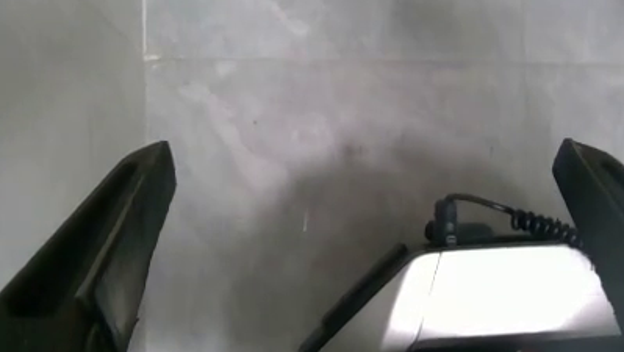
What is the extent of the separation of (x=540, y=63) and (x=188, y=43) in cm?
51.1

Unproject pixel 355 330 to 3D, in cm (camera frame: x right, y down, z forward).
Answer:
(4.4, 15.4, 50.7)

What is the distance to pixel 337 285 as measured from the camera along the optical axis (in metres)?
0.74

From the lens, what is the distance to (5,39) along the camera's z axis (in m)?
0.39

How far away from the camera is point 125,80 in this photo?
2.139ft

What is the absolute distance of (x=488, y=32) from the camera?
737 millimetres

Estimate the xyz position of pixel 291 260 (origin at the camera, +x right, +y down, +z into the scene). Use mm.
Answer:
(-29, 122, 738)

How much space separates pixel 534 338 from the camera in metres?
0.50

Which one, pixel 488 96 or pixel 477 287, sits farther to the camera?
pixel 488 96

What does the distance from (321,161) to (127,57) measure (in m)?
0.29

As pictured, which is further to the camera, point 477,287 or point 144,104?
point 144,104

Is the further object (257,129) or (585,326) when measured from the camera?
(257,129)

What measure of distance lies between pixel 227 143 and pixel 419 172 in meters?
0.28

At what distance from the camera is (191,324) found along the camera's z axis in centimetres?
74.2

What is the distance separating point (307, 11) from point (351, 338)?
454 mm

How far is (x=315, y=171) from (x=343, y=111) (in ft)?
0.31

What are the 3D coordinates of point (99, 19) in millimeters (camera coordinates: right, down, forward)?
(-231, -170, 566)

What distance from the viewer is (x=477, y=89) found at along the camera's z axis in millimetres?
742

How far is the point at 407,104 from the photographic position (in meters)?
0.74

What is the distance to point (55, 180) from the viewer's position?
1.538ft

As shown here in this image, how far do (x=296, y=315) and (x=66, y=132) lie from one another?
0.41 m
